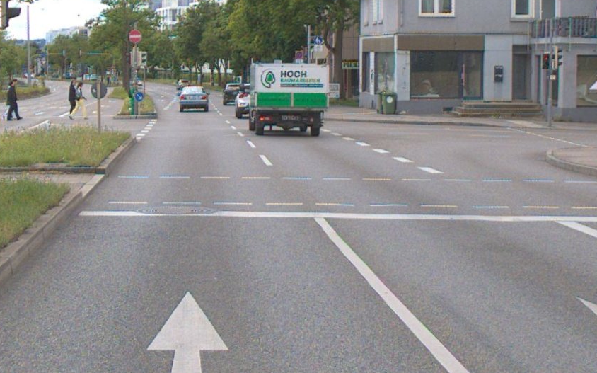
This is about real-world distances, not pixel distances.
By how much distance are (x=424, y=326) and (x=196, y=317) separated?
1550 millimetres

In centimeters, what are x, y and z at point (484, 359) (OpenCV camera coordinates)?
(109, 96, 688)

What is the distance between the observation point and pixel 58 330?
741 cm

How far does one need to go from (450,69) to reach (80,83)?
793 inches

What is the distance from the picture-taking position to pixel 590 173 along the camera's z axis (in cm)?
2182

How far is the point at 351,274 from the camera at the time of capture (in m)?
9.87

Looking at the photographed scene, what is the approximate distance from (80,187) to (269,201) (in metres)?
2.97

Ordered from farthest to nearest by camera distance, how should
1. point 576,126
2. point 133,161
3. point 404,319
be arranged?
1. point 576,126
2. point 133,161
3. point 404,319

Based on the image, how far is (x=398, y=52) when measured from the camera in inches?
2105

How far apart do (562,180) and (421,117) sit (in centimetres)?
2869

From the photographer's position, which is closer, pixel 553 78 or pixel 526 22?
pixel 553 78

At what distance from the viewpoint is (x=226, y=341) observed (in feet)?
23.6

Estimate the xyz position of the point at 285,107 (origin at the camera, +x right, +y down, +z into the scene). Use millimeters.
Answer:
(-383, -2234, 33770)

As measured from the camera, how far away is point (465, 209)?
15.3 m

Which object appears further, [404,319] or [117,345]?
[404,319]

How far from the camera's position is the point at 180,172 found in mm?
20225

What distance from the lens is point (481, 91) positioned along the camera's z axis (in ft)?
177

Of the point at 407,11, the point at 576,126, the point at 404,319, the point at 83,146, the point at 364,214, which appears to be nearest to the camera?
the point at 404,319

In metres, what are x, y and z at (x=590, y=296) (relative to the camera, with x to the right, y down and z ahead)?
(2.24, 0.80, 9.07)

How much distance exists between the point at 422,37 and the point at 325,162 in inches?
1229

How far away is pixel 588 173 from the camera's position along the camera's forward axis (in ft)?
71.4

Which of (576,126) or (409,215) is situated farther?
(576,126)

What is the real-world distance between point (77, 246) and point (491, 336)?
4985 millimetres
